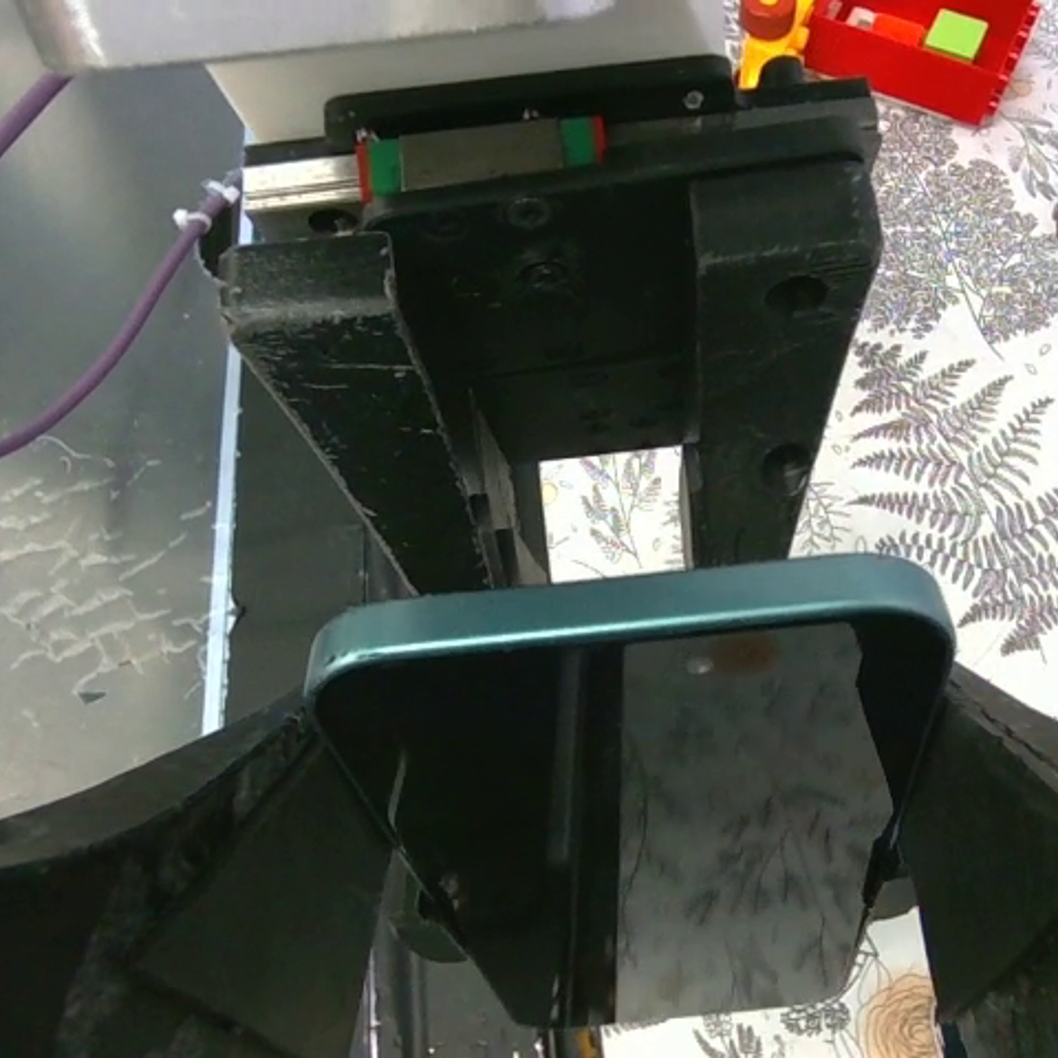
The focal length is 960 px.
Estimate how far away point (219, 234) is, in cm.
49.5
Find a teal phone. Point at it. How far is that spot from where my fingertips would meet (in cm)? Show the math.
Where the fingertips would meet: at (647, 657), depth ≈ 14.9 cm
Teal phone: at (627, 748), depth ≈ 11.3 cm
Ahead = object depth - fingertip depth = 11.3 - 14.9 = -3.6 cm
Right of the fingertips ≈ -0.2 cm
Down from the fingertips ≈ 0.6 cm
Straight-line distance = sqrt(ahead^2 + right^2 + down^2) = sqrt((-3.6)^2 + (-0.2)^2 + 0.6^2) = 3.7 cm
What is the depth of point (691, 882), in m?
0.138
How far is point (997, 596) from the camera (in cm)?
37.9
